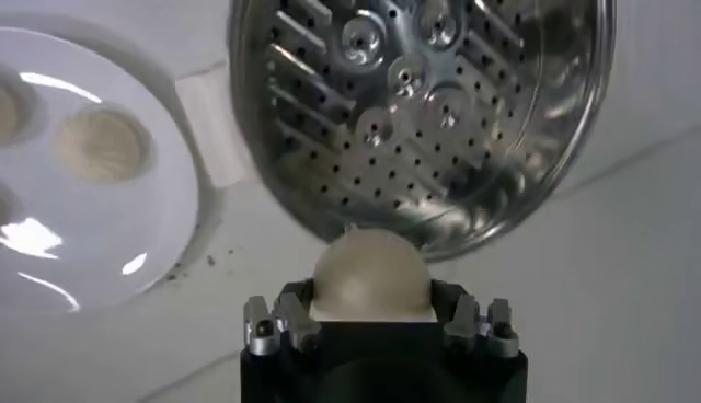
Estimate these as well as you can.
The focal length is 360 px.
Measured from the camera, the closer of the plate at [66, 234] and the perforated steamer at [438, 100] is the perforated steamer.
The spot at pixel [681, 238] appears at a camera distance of 62.7 centimetres.
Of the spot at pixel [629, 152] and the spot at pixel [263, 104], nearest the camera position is the spot at pixel [263, 104].
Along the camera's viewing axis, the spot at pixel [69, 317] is 47.4 centimetres out.
